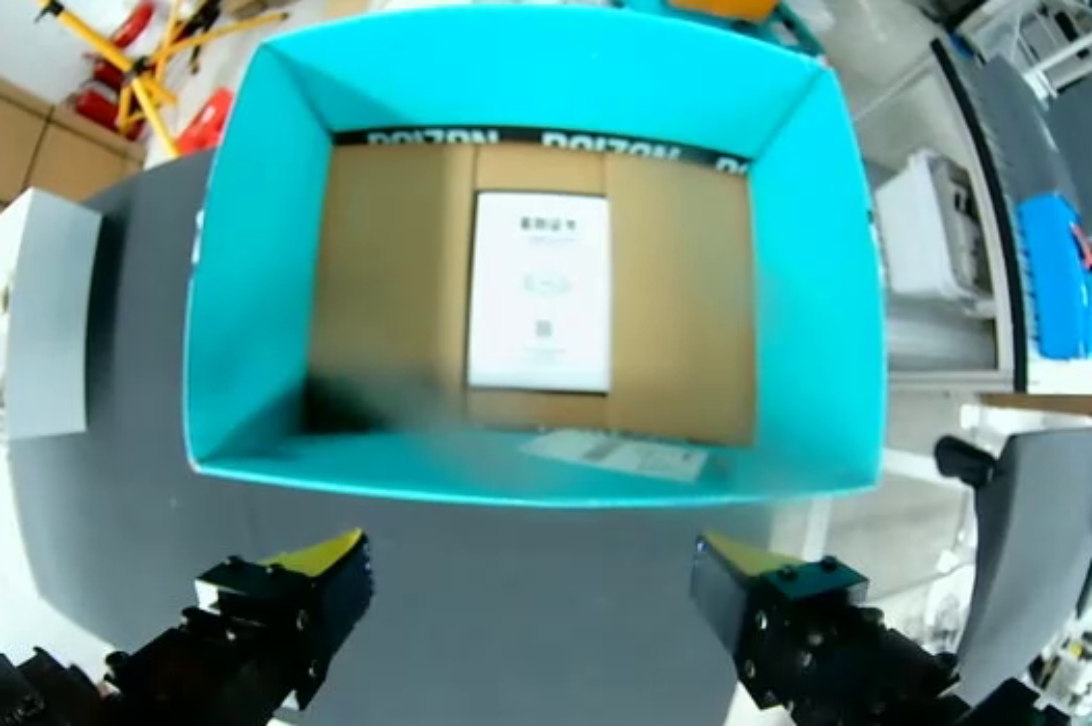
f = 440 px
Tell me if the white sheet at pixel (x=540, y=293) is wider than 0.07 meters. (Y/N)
Y
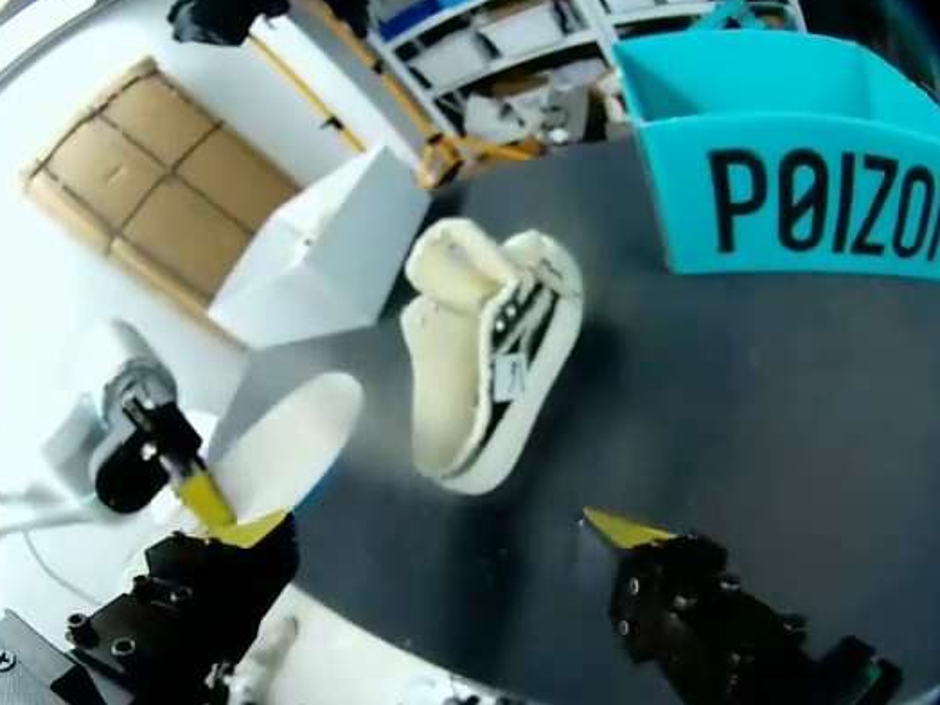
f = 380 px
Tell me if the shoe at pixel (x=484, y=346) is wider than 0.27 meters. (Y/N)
N
